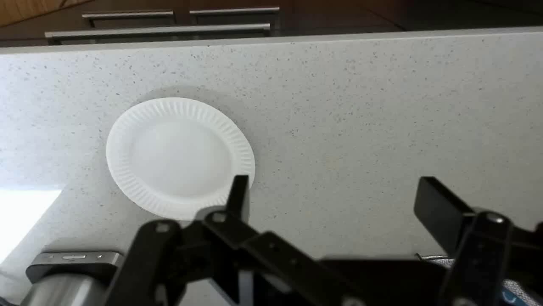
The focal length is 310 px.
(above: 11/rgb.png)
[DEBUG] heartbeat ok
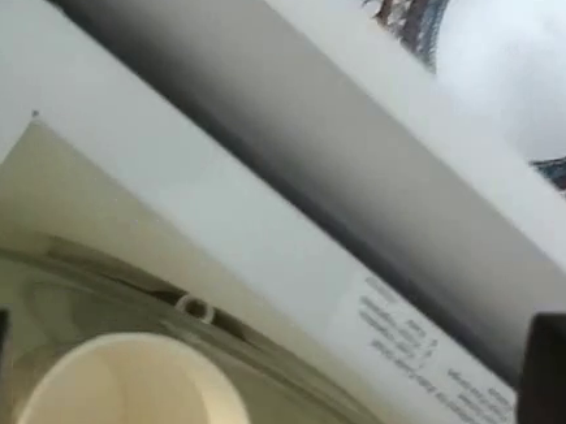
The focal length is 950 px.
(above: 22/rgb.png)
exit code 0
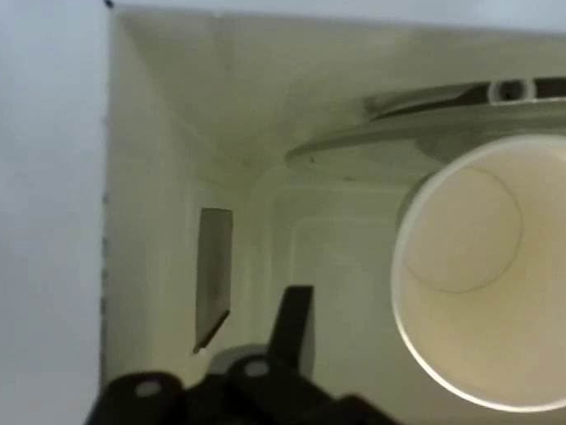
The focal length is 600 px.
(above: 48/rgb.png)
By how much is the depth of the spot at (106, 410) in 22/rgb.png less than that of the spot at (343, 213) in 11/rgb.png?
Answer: 0.208 m
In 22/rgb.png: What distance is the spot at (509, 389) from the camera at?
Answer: about 0.349 m
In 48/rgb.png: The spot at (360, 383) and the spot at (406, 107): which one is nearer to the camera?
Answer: the spot at (406, 107)
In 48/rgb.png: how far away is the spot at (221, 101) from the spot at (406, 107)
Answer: about 0.055 m
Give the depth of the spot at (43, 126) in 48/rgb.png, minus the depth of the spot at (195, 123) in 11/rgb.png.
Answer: -0.346 m
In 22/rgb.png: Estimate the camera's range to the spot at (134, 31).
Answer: about 0.280 m
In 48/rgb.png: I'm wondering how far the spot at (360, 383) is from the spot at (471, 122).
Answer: about 0.284 m
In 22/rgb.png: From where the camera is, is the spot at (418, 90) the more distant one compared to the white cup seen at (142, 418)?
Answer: no
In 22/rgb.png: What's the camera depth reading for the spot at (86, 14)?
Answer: about 0.281 m
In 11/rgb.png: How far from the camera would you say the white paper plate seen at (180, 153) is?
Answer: about 0.489 m
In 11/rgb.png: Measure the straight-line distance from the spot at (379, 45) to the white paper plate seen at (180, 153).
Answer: about 0.331 m
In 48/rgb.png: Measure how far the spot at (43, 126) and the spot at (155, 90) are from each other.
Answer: about 0.040 m
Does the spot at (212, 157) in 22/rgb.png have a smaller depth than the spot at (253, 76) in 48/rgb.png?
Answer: no
